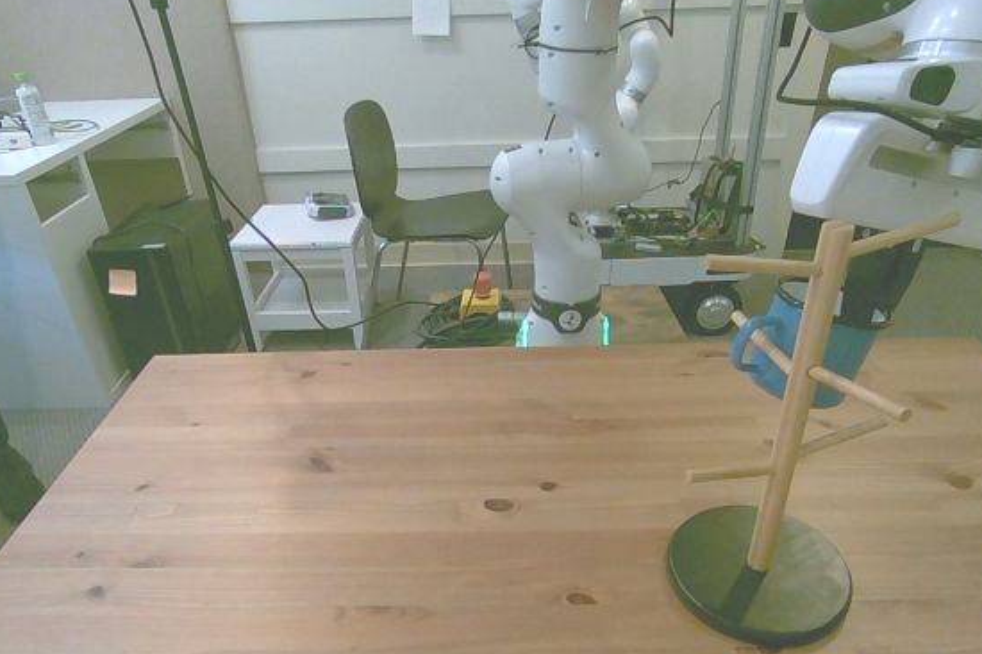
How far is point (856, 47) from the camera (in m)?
0.563
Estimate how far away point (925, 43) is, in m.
0.482
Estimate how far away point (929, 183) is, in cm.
50.9
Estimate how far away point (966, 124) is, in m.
0.484
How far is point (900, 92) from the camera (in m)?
0.456
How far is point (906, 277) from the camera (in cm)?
54.8
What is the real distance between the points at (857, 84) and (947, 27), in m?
0.066
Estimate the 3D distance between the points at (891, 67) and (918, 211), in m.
0.110
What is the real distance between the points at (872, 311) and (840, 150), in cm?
14.1
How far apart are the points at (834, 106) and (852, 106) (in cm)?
1.6
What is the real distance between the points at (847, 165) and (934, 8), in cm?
12.6
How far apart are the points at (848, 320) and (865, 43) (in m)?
0.218
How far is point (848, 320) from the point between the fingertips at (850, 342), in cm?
2.1
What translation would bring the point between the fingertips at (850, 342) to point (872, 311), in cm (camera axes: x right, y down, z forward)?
0.5, -2.2, -2.1
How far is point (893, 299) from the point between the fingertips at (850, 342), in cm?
4.4
